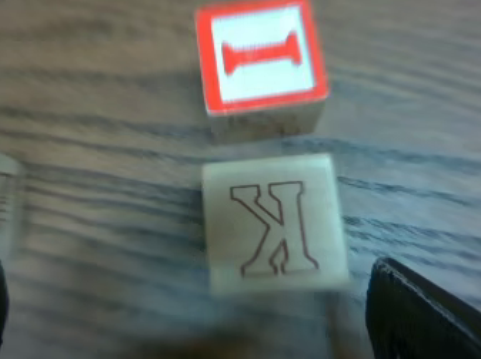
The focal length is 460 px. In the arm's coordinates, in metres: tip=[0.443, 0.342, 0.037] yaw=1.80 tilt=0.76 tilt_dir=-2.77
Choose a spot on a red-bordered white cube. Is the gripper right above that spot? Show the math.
Red-bordered white cube: at (263, 63)
Spot straight below the gripper: (202, 279)
Gap right in the picture ≈ 0.019 m
Gap up in the picture ≈ 0.051 m
Picture right, in the arm's axes = (cos(yaw), sin(yaw)) = (cos(1.80), sin(1.80)) = (-0.227, 0.974)
Picture up, in the arm's axes = (-sin(yaw), cos(yaw)) = (-0.974, -0.227)
Move = gap right × picture right + gap up × picture up = 0.019 × (-0.227, 0.974) + 0.051 × (-0.974, -0.227) = (-0.054, 0.007) m
Target = tip + move = (0.443, 0.342) + (-0.054, 0.007) = (0.389, 0.349) m
Distance to move = √((-0.054)² + 0.007²) = 0.054 m
Lined up (within 0.02 m)? 0.054 ≥ 0.02, so no
